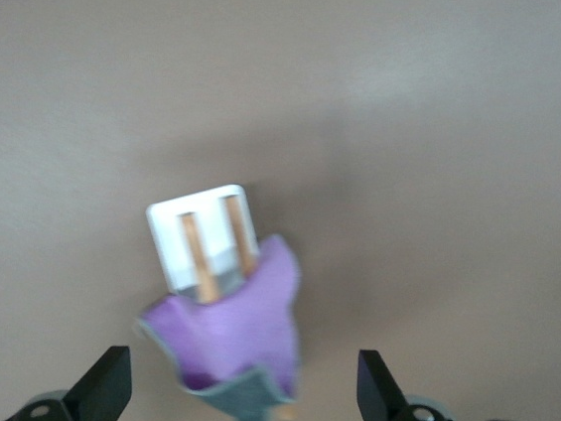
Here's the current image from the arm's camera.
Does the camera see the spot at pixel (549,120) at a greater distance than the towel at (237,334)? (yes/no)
yes
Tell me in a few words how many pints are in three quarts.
Six pints.
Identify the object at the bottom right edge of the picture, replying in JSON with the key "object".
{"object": "black gripper finger"}
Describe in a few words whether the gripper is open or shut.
Open, with its fingers apart.
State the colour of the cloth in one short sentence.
The cloth is purple with a grey-green underside.
